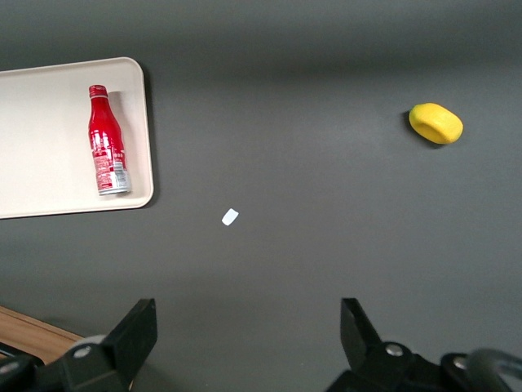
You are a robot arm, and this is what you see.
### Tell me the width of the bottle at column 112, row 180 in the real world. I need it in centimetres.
5.2 centimetres.

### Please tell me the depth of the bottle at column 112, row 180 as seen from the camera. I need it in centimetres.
52.6 centimetres.

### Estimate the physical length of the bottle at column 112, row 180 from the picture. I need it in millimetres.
188 millimetres.

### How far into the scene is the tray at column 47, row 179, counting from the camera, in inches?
23.0 inches.

